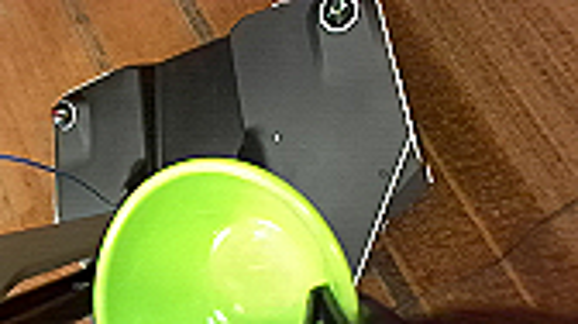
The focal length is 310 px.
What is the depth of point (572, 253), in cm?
58.7
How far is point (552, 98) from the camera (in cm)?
59.3
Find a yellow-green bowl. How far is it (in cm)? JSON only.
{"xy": [218, 246], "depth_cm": 16.4}
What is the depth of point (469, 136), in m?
0.632
